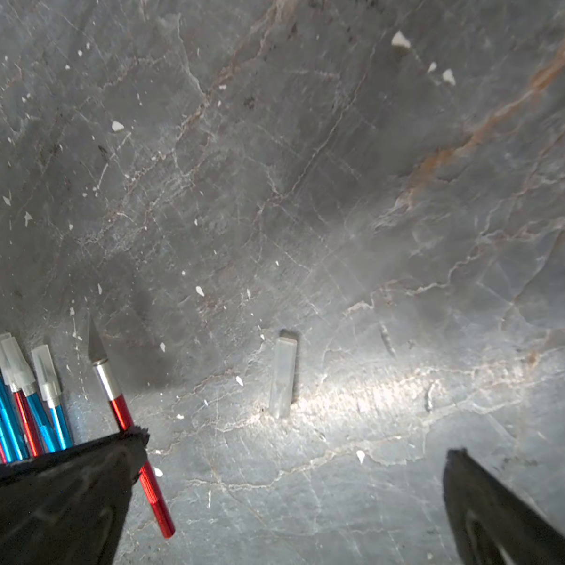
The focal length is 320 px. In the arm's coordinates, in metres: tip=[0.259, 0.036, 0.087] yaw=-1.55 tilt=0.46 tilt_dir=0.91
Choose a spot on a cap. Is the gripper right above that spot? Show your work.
Cap: pixel (49, 385)
Where the gripper would land: (346, 359)
Offset right in the picture ≈ -0.236 m
Offset up in the picture ≈ -0.055 m
Picture right, in the arm's axes = (cos(yaw), sin(yaw)) = (cos(-1.55), sin(-1.55)) = (0.021, -1.000)
Picture up, in the arm's axes = (-sin(yaw), cos(yaw)) = (1.000, 0.021)
Move = offset right · picture right + offset up · picture up = -0.236 · (0.021, -1.000) + (-0.055) · (1.000, 0.021) = (-0.060, 0.235) m
Goal = tip + move = (0.259, 0.036) + (-0.060, 0.235) = (0.199, 0.271) m
Distance to move = √((-0.060)² + 0.235²) = 0.243 m
Lined up (within 0.02 m)? 0.243 ≥ 0.02, so no
